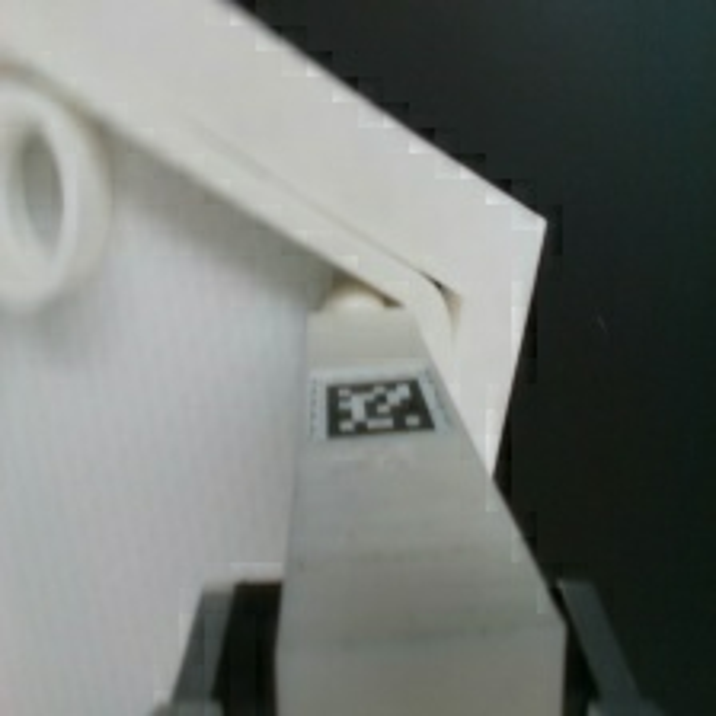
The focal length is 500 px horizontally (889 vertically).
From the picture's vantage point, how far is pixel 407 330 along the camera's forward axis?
0.151 metres

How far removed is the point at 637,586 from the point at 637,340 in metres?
0.056

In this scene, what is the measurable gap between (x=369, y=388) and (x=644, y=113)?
13.6 cm

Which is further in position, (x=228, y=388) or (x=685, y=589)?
(x=685, y=589)

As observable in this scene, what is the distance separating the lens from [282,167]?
0.146 metres

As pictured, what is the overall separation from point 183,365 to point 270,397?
3.0 cm

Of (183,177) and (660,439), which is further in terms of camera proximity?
(660,439)

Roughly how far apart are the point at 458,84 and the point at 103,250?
12.4 centimetres

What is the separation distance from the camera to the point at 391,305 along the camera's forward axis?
158 mm

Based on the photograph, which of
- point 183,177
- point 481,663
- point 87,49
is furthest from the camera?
point 183,177

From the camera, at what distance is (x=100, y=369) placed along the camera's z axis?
175 millimetres

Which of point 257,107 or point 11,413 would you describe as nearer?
point 257,107

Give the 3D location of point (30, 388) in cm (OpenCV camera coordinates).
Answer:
(-11.4, 0.7, 17.4)

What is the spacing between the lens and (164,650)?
187mm

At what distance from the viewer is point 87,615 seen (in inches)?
7.22

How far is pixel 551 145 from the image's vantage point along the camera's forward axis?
181 millimetres

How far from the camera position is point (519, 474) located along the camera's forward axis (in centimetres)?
19.3

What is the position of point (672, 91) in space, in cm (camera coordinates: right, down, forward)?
(11.2, -5.3, 18.3)

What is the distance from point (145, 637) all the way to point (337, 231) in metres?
0.113

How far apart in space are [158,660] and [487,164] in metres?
0.157

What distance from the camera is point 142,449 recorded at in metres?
0.179

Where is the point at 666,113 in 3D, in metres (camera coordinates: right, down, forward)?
(0.110, -0.049, 0.184)

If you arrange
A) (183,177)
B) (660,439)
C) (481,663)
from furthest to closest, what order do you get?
(660,439), (183,177), (481,663)
